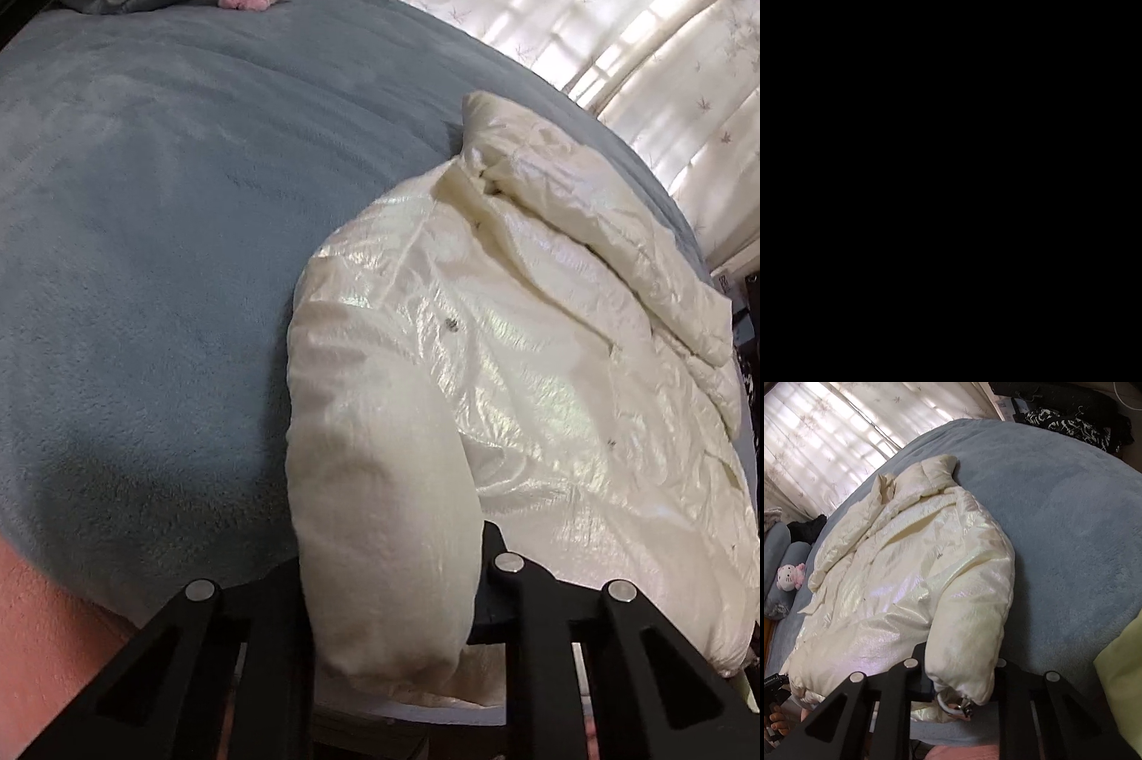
What is the Euclidean distance between the surface at (371,420) and the grey-blue fleece bed cover at pixel (102,260) in mm? Reply in plain English. Answer: It's about 146 millimetres.
How far is the surface at (503,340) from me, looking through this camera in mm? Reply in plain English. Answer: Depth: 169 millimetres.
Estimate the camera's range to the surface at (377,595). Give it in mm. Reply in plain English. Answer: That's 59 millimetres.
The grey-blue fleece bed cover at pixel (102,260) — depth in mm? Reply in plain English. Answer: Maybe 127 millimetres.
Estimate how far the surface at (377,595) lies from the surface at (503,340) in the physical scene. Give it in mm. Reply in plain English. Answer: Estimated: 137 millimetres.
how much further back is the surface at (447,102) compared to the surface at (125,353)
Give it in mm. Reply in plain English. Answer: 261 millimetres more distance.
Tell me how far into the scene the surface at (371,420) sits, measured from the camera. Give it in mm. Reply in plain English. Answer: About 77 millimetres.
The surface at (639,474) and the surface at (670,260): how much farther off is the second one in mm? Reply in plain English. Answer: Close to 130 millimetres.
